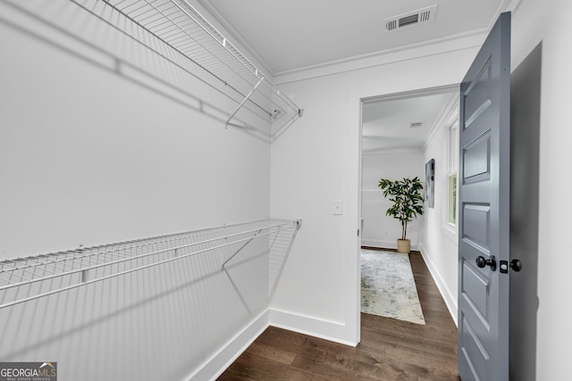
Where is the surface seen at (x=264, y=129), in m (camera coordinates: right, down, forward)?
(-0.19, -0.54, 2.27)

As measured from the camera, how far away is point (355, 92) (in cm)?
206

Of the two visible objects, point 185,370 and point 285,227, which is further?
point 285,227

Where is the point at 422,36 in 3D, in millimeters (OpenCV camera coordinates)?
(941, -1067, 1776)

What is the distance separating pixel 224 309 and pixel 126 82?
4.80 feet

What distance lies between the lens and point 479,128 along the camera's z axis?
1.35 meters

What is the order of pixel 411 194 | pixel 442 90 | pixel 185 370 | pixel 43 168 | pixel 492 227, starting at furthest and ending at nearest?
pixel 411 194, pixel 442 90, pixel 185 370, pixel 492 227, pixel 43 168

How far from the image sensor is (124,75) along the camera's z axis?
3.63 feet

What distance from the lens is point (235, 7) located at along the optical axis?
5.07 feet

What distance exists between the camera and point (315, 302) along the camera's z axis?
7.17 feet

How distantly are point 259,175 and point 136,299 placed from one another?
1.29 metres

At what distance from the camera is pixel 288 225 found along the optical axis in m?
2.26

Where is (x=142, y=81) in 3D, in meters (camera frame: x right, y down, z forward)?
(-0.66, -0.50, 1.18)

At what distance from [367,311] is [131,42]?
9.41ft

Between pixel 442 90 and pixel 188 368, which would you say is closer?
pixel 188 368

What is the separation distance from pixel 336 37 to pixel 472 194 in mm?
1357

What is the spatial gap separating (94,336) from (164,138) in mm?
896

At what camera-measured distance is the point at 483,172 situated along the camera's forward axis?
4.28 ft

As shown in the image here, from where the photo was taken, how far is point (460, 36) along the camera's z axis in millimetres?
1746

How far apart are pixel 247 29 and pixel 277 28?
0.21 metres

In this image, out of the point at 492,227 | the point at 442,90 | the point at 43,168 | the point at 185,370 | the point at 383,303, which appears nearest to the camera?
the point at 43,168

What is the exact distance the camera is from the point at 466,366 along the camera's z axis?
5.04ft
